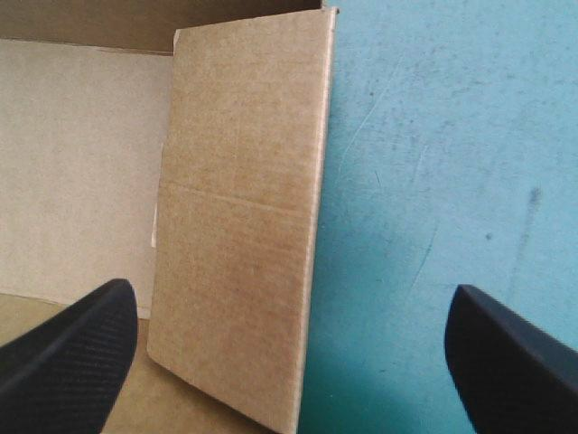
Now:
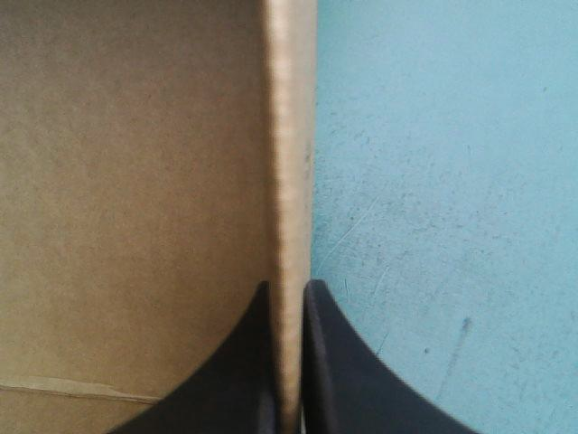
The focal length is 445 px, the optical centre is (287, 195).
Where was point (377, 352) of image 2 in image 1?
[428, 248]
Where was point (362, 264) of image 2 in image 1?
[393, 148]
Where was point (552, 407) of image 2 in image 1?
out of view
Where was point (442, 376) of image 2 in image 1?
[511, 263]
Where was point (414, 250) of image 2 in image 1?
[456, 118]
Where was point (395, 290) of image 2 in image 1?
[439, 172]
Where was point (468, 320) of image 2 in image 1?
[536, 191]
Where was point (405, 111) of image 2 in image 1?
out of view
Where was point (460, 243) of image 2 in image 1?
[514, 98]
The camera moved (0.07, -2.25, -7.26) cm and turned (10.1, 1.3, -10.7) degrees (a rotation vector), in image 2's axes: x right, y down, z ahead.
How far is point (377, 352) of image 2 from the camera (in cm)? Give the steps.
Same point in image 1: (428, 248)
Lens distortion: small
With the camera's turn undone = (428, 248) rotated by (-10.1, -1.3, 10.7) degrees = (403, 355)
Parallax in x = 403 - 377 = 26 px
Pixels from centre = 403 - 287 = 116 px
Depth = (focal length * move right - pixels from centre * move ahead) / parallax = (445 * 0.07 - 116 * (-7.26)) / 26 = (31.15 - (-842.16)) / 26 = 873.31 / 26 = 33.6 cm
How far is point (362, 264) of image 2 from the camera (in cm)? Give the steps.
Same point in image 1: (393, 148)
Lens distortion: small
With the camera's turn undone = (393, 148) rotated by (-10.1, -1.3, 10.7) degrees = (382, 246)
Parallax in x = 382 - 362 = 20 px
Pixels from centre = 382 - 287 = 95 px
Depth = (focal length * move right - pixels from centre * move ahead) / parallax = (445 * 0.07 - 95 * (-7.26)) / 20 = (31.15 - (-689.7)) / 20 = 720.85 / 20 = 36.0 cm
